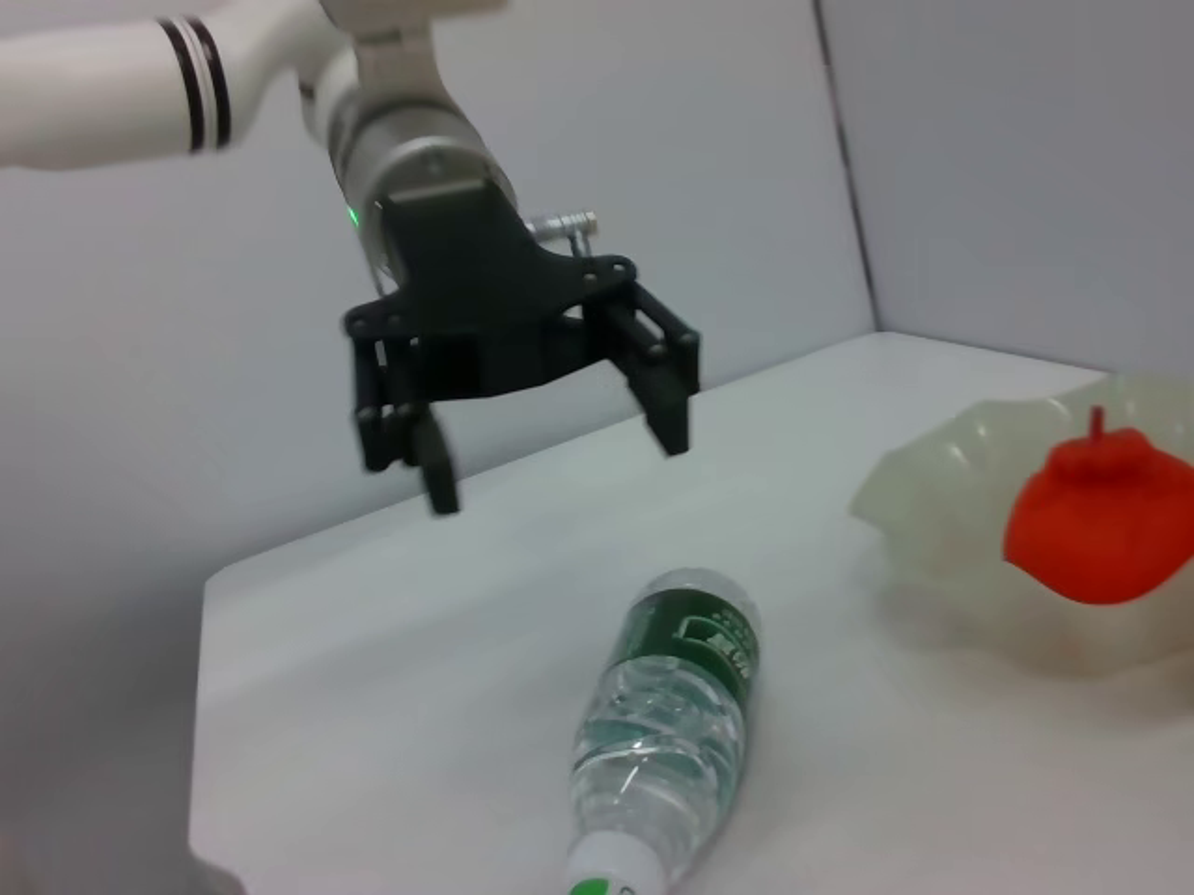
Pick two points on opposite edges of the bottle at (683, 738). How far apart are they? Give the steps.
True span: about 6.0 cm
Edge pixels: (582, 723), (743, 748)
Span in the image = sqrt((743 - 582)^2 + (748 - 723)^2) = 163 px
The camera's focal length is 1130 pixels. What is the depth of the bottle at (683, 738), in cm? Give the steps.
Distance from the camera = focal length * true span / span in the image = 1130 * 6.0 / 163 = 41.6 cm
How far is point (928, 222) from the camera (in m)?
0.897
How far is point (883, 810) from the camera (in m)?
0.399
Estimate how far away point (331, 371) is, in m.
0.895
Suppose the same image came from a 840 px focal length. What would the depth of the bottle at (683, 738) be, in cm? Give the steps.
Distance from the camera = focal length * true span / span in the image = 840 * 6.0 / 163 = 30.9 cm
